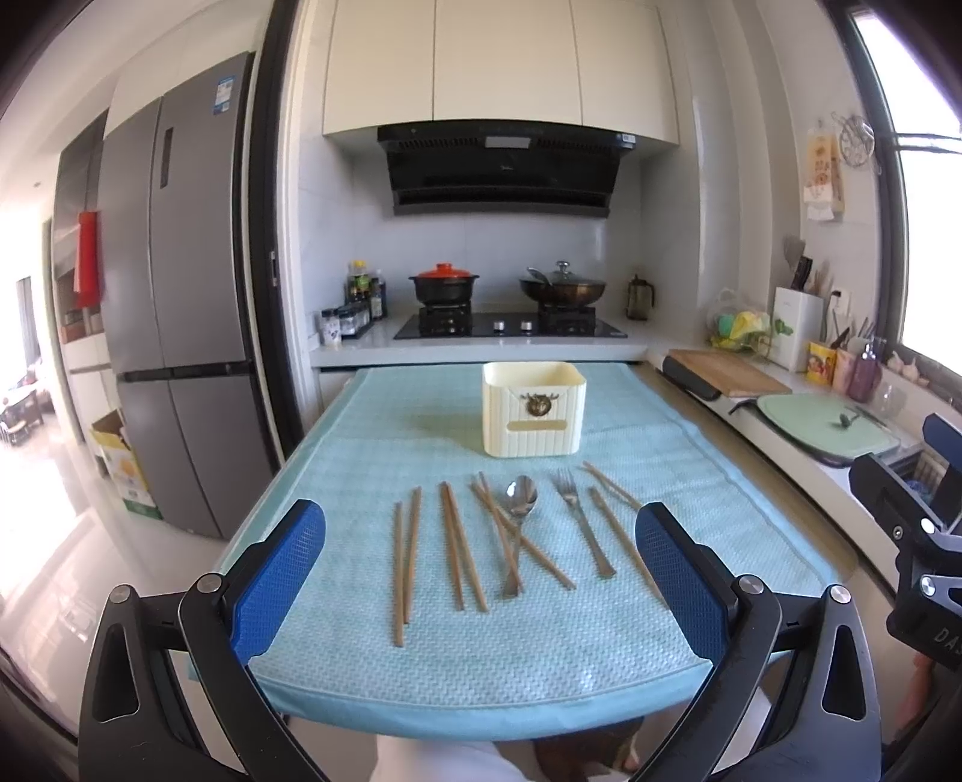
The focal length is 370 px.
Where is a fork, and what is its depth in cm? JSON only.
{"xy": [563, 482], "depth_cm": 53.3}
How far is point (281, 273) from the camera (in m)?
0.871
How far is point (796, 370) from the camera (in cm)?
82.5
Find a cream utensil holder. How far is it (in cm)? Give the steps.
Position in the image: (533, 403)
Edges: (483, 409), (583, 409)
Span in pixels = 583 - 483 = 100 px
Real span ≈ 15.9 cm
Depth = focal length × real span / span in pixels = 370 × 15.9 / 100 = 58.8 cm
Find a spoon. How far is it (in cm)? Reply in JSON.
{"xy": [522, 492], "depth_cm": 48.1}
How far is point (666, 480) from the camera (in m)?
0.518
